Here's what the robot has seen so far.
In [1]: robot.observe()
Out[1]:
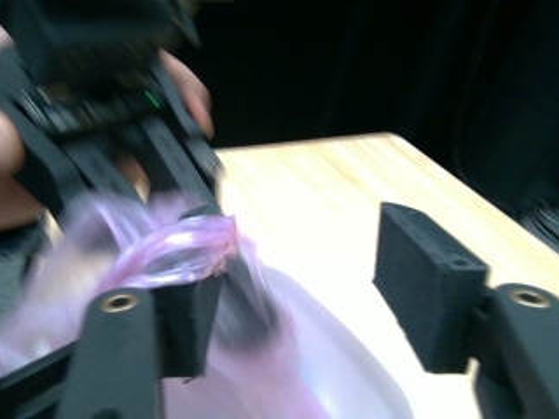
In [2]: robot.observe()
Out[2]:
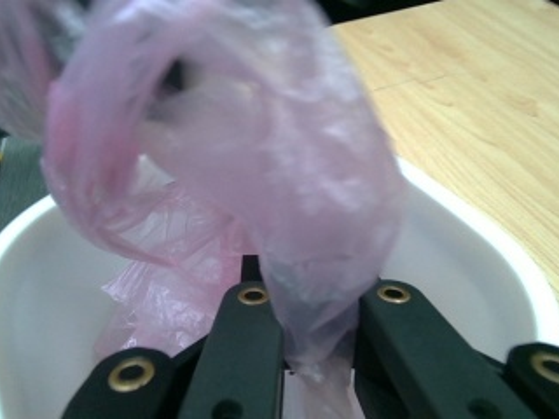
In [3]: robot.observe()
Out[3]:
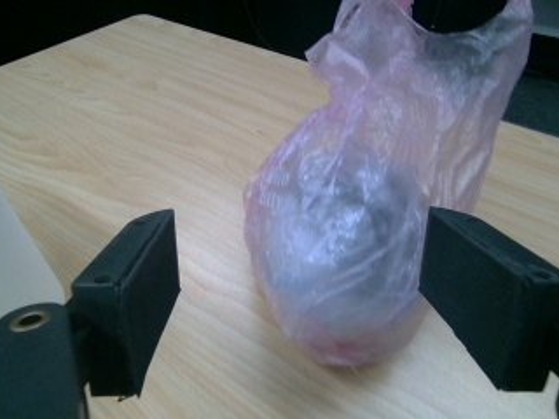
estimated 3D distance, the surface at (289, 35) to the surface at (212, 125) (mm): 1341
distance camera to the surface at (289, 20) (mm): 1568
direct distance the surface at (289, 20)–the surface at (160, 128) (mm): 1339
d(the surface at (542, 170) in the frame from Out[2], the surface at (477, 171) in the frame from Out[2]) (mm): 52
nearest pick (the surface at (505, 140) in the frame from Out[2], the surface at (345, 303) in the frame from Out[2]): surface at (345, 303) in the frame from Out[2]
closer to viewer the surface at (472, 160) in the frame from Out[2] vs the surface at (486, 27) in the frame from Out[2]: surface at (472, 160) in the frame from Out[2]
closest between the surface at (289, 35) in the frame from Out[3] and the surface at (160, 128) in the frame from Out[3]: surface at (160, 128) in the frame from Out[3]
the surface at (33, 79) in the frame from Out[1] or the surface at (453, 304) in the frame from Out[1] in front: surface at (453, 304) in the frame from Out[1]
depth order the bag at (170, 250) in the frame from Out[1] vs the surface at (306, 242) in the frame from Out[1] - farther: surface at (306, 242) in the frame from Out[1]
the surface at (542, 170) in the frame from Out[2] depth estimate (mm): 323
